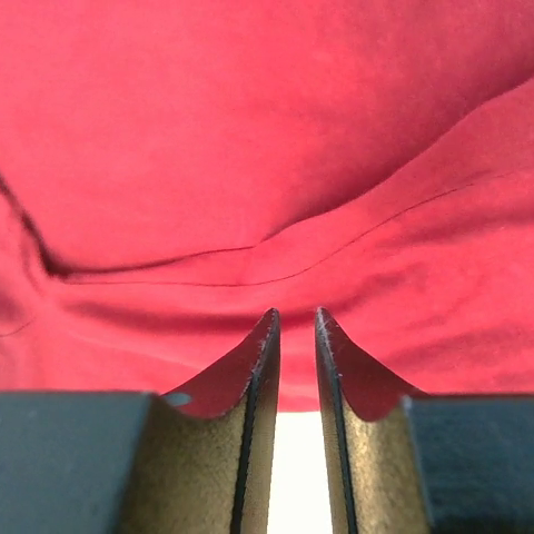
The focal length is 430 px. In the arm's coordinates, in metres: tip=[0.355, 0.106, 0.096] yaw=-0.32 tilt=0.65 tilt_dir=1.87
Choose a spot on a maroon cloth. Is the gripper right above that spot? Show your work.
Maroon cloth: pixel (435, 171)
Going straight down, the gripper lands at: (362, 255)
Offset right in the image: about 0.031 m
Offset up in the image: about 0.044 m
Image right, in the arm's axes = (cos(yaw), sin(yaw)) = (cos(-0.32), sin(-0.32)) = (0.949, -0.315)
Image up, in the arm's axes = (-sin(yaw), cos(yaw)) = (0.315, 0.949)
Move = offset right * image right + offset up * image up = 0.031 * (0.949, -0.315) + 0.044 * (0.315, 0.949) = (0.043, 0.032) m
Target = tip + move = (0.355, 0.106) + (0.043, 0.032) = (0.398, 0.138) m
Length of the move = sqrt(0.043^2 + 0.032^2) = 0.054 m
Lined up (within 0.02 m)? 0.054 >= 0.02, so no
